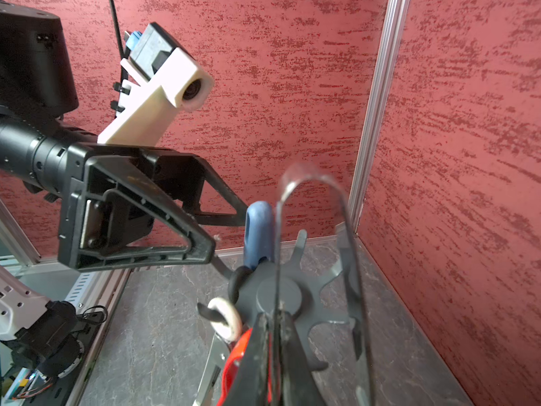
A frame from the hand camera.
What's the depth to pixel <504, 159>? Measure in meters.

Approx. 0.343 m

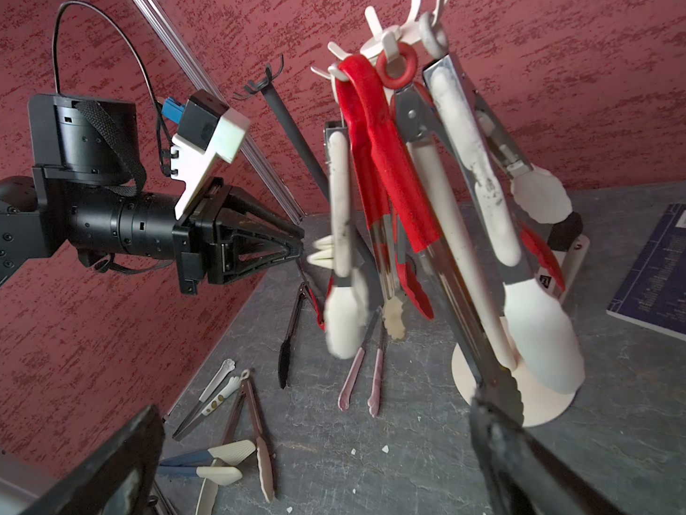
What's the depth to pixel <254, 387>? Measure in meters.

Approx. 0.631 m

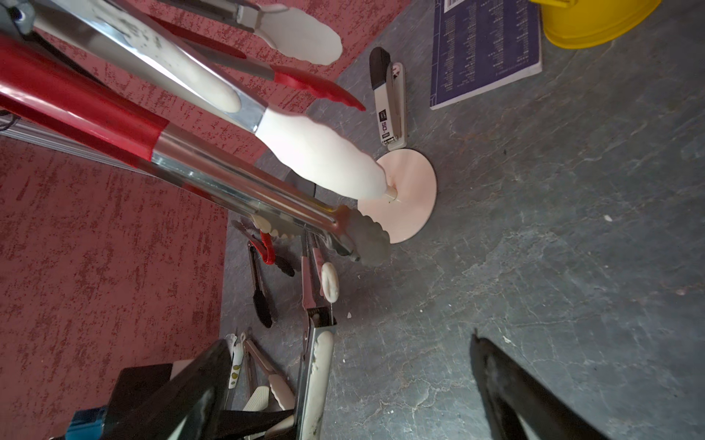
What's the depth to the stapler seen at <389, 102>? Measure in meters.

Approx. 0.374 m

